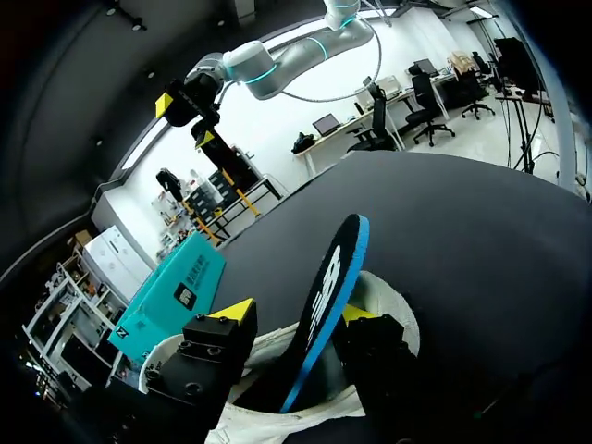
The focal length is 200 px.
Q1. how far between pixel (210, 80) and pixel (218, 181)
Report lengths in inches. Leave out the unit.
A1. 95.6

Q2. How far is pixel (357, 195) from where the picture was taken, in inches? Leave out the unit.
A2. 18.1

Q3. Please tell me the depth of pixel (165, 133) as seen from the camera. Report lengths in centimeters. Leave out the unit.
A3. 253.4

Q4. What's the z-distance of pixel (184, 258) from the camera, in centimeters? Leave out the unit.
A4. 47.3

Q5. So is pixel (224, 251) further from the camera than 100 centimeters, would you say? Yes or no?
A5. No

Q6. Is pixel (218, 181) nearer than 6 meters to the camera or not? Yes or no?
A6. Yes

